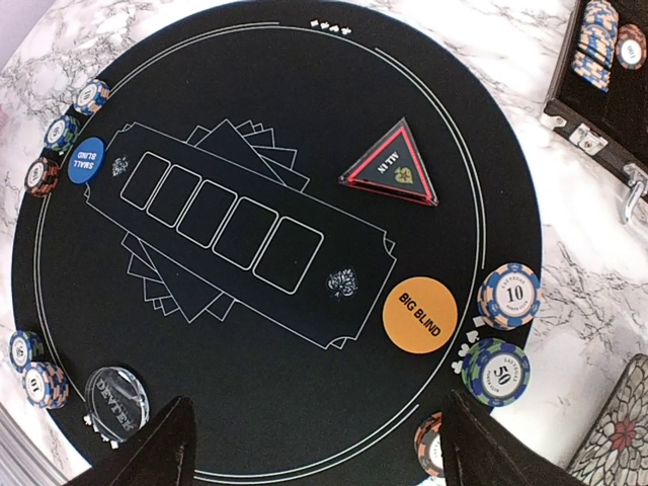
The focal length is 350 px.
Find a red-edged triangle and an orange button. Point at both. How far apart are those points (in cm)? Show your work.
Red-edged triangle: at (392, 171), depth ≈ 23.5 cm
Orange button: at (419, 311), depth ≈ 21.1 cm
Difference across the image ≈ 9.3 cm
Depth difference = 23.5 - 21.1 = 2.4 cm
Distance = √(difference across the image² + depth difference²) = √(9.3² + 2.4²) = 9.6 cm
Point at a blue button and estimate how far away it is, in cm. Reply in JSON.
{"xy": [86, 161], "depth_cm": 27.8}
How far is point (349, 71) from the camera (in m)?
0.266
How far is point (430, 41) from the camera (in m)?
0.267
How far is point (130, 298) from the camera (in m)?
0.243
